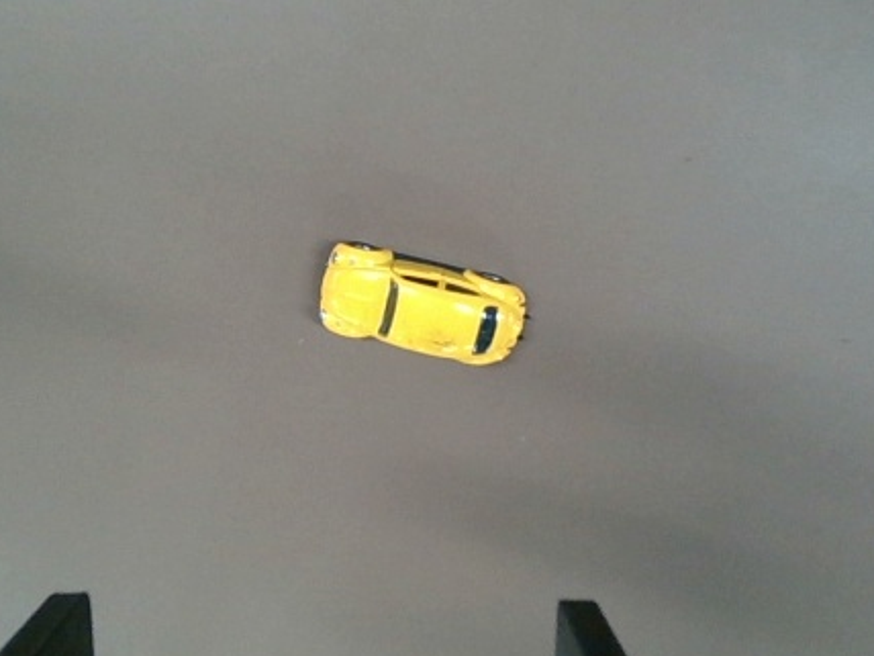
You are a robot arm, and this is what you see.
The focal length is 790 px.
**Question:** is the yellow beetle car at [411, 303] thinner than 8 centimetres across
**Answer:** yep

**Question:** What is the true length of the yellow beetle car at [411, 303], not its size in pixels (cm)?
**Answer:** 10.4 centimetres

**Question:** Distance of the yellow beetle car at [411, 303] from the lens (cm)?
**Answer:** 39.1 centimetres

